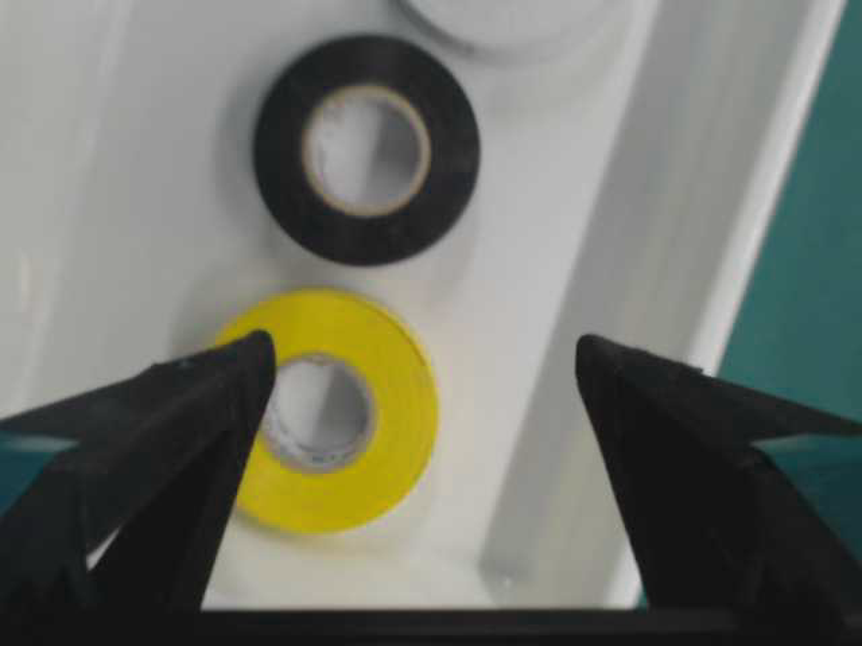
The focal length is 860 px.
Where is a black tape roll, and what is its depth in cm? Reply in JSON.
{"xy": [379, 61], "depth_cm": 24.7}
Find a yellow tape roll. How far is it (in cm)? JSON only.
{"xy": [333, 323], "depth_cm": 24.9}
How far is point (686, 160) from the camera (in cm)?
25.7
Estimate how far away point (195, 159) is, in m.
0.272
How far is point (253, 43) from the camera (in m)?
0.268
